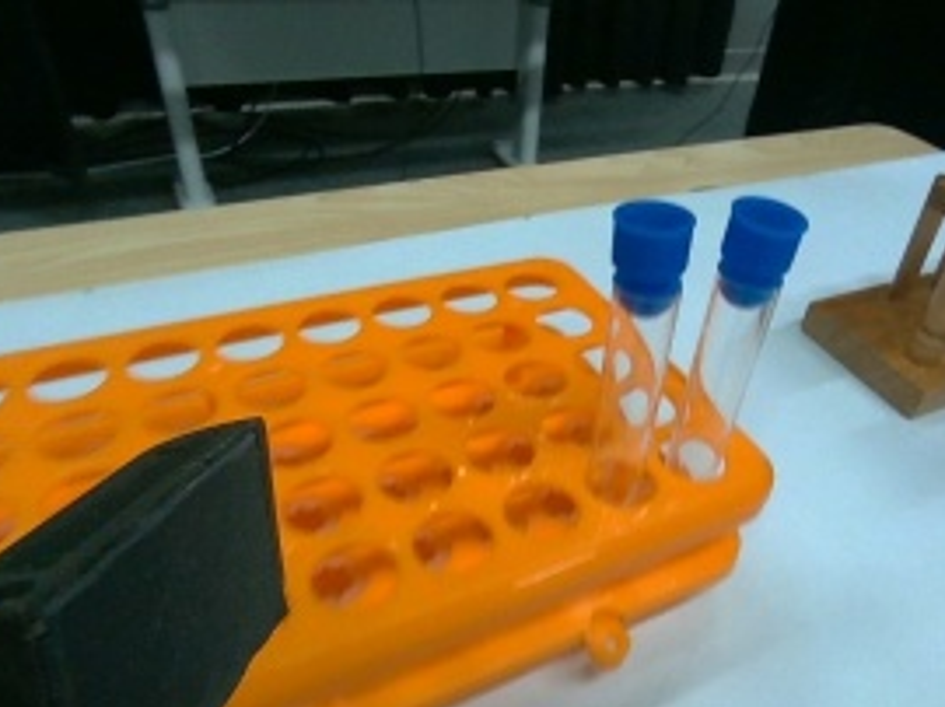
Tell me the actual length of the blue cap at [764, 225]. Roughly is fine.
I'd guess 1 in.
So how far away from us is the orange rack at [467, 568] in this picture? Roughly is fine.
About 6 in from the camera.
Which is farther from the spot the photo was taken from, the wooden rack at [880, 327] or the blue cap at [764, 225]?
It would be the wooden rack.
